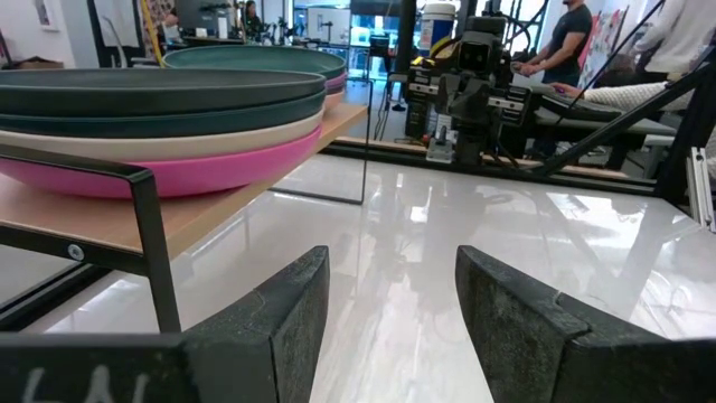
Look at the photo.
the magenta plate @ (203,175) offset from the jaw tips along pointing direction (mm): 80
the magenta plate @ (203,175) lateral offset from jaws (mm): left: 90
